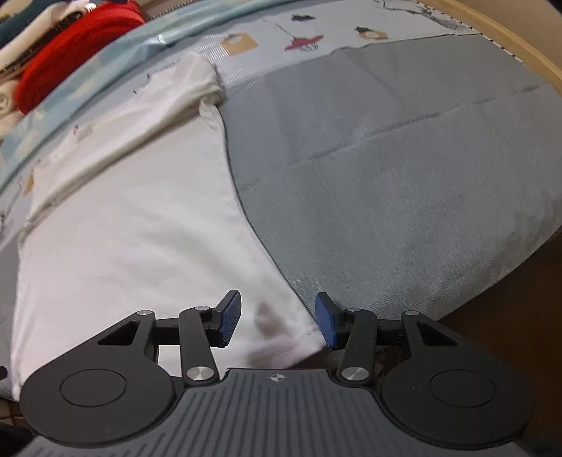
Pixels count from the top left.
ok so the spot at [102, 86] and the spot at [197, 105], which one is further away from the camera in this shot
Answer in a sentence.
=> In this photo, of the spot at [102, 86] and the spot at [197, 105], the more distant one is the spot at [102, 86].
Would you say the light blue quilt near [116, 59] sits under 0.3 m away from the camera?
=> No
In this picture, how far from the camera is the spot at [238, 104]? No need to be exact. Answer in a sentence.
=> The spot at [238, 104] appears at a camera distance of 0.32 m.
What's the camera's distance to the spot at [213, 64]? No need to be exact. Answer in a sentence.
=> In this image, the depth of the spot at [213, 64] is roughly 0.40 m.
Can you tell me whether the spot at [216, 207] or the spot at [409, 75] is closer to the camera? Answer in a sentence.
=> Weighing the spot at [216, 207] against the spot at [409, 75] for camera distance, the nearer is the spot at [216, 207].
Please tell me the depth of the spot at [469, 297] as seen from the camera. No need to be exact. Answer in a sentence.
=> Looking through the camera, the spot at [469, 297] is about 0.17 m away.
